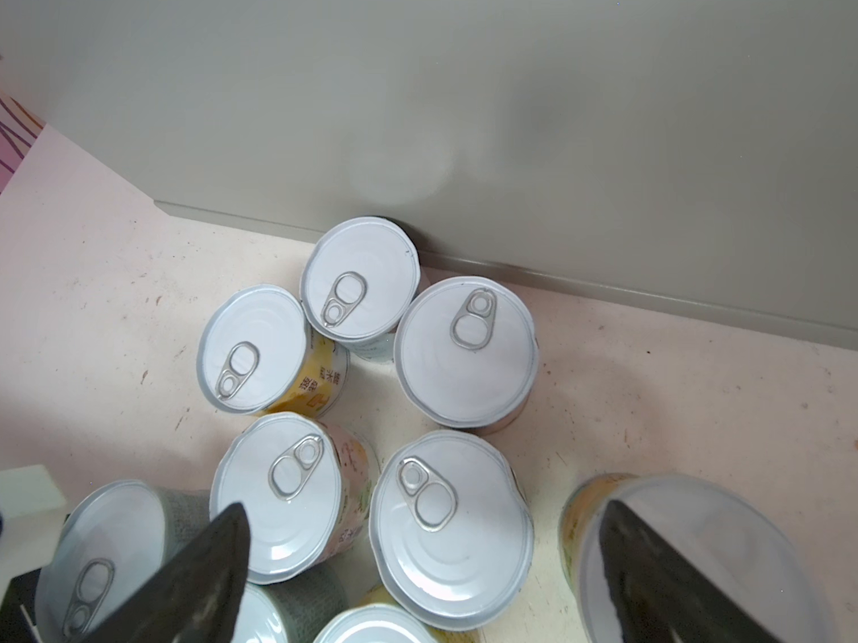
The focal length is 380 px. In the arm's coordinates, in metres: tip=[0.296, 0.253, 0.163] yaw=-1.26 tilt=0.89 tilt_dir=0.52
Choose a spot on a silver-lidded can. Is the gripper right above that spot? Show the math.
Silver-lidded can: at (450, 527)
Where the gripper would land: (463, 501)
Error right in the picture ~ -0.007 m
Error up in the picture ~ -0.011 m
Picture right, in the arm's axes = (cos(yaw), sin(yaw)) = (cos(-1.26), sin(-1.26)) = (0.306, -0.952)
Picture up, in the arm's axes = (-sin(yaw), cos(yaw)) = (0.952, 0.306)
Move = error right * picture right + error up * picture up = -0.007 * (0.306, -0.952) + (-0.011) * (0.952, 0.306) = (-0.013, 0.003) m
Goal = tip + move = (0.296, 0.253) + (-0.013, 0.003) = (0.283, 0.256) m
Length of the move = sqrt((-0.013)**2 + 0.003**2) = 0.013 m
Lined up (within 0.02 m)? 0.013 < 0.02, so yes
